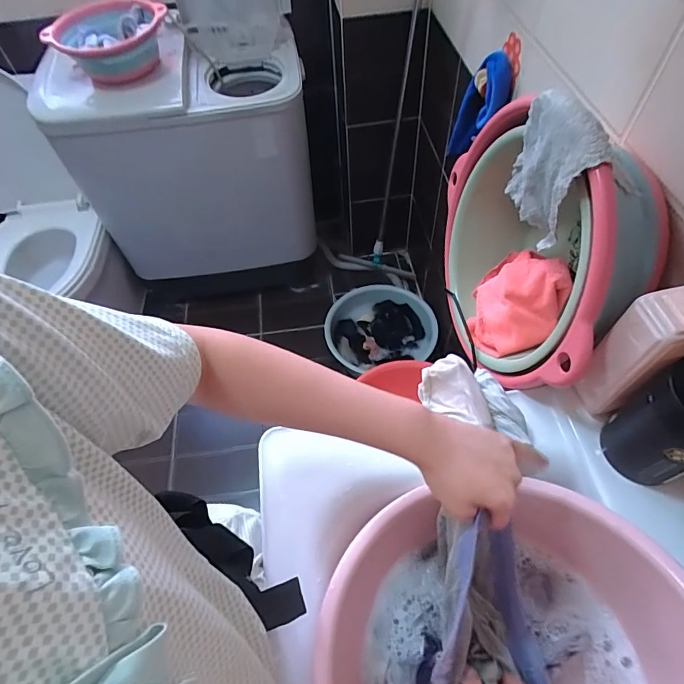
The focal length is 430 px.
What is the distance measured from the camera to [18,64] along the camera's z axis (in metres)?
1.385

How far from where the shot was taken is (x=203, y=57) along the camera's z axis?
1.327 metres

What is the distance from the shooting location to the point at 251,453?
4.681 ft

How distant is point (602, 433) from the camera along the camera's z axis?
0.505 metres

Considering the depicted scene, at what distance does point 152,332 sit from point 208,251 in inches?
65.17

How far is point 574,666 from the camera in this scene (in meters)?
0.437

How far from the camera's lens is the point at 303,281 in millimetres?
1848

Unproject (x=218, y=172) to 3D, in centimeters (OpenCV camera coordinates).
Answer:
(-41.6, -57.1, 144.6)

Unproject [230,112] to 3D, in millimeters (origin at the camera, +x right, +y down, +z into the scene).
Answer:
(-309, -639, 1195)

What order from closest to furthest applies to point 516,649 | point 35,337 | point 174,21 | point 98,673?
point 98,673, point 35,337, point 516,649, point 174,21

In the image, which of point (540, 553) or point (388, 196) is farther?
point (388, 196)

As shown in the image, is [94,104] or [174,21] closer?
[94,104]

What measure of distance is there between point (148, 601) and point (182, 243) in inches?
69.52

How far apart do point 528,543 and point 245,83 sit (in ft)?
5.028

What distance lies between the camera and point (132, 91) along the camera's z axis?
112.1 centimetres

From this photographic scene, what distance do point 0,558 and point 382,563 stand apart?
39.1 cm

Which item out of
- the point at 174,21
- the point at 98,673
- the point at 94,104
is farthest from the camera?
the point at 174,21

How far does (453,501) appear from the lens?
0.351m

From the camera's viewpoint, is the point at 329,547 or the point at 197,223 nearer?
the point at 329,547

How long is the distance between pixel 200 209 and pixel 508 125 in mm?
1335

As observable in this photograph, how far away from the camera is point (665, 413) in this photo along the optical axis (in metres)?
0.408

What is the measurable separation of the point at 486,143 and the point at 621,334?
339mm

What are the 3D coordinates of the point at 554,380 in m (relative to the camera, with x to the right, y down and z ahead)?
(0.235, 0.043, 0.476)
